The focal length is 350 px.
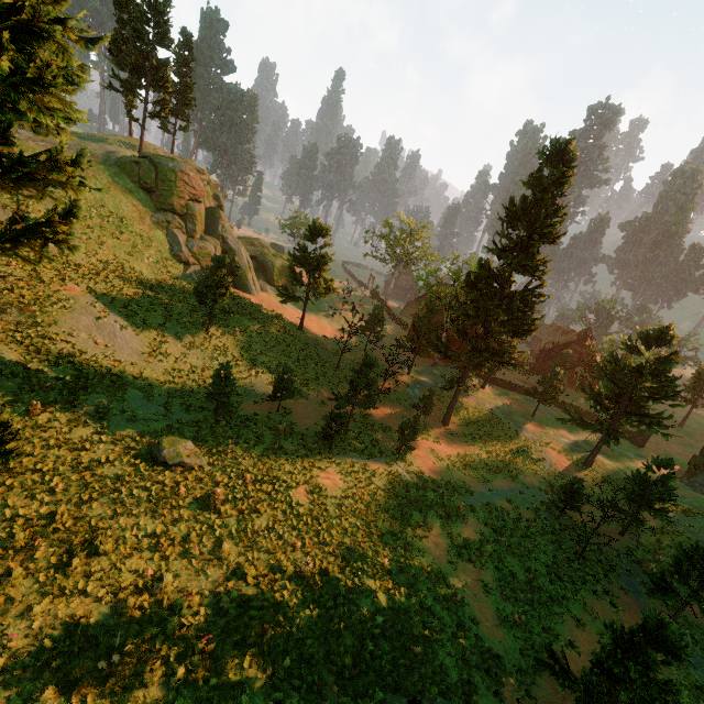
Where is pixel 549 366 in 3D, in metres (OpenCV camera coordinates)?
(27.77, 2.09, 49.50)

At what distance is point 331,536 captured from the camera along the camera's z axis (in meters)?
15.7

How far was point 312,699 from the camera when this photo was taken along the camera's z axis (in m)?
9.23

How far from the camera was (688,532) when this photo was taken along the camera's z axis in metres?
24.9

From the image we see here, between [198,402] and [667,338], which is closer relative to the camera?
[198,402]

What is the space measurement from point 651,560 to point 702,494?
15582 millimetres

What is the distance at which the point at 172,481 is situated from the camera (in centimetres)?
1427

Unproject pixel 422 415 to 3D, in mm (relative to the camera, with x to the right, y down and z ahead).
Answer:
(6992, 6233, 34688)

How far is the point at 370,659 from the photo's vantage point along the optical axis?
36.3 feet

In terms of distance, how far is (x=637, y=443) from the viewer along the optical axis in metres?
39.4

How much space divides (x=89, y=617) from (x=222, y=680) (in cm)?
364

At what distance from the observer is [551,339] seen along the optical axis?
64.4m

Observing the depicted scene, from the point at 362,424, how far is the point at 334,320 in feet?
78.3

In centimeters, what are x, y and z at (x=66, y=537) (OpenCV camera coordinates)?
(-849, 551, 1047)

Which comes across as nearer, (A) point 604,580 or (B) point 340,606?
(B) point 340,606

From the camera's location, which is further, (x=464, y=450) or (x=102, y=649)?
(x=464, y=450)

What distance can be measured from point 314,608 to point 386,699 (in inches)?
121

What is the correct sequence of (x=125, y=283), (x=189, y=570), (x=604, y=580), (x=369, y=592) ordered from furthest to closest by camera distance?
(x=125, y=283), (x=604, y=580), (x=369, y=592), (x=189, y=570)

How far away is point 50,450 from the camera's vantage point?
43.8ft

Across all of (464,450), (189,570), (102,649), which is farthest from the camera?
(464,450)

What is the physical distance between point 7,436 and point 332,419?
15061 millimetres

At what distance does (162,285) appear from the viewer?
30.4m

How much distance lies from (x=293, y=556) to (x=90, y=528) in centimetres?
691
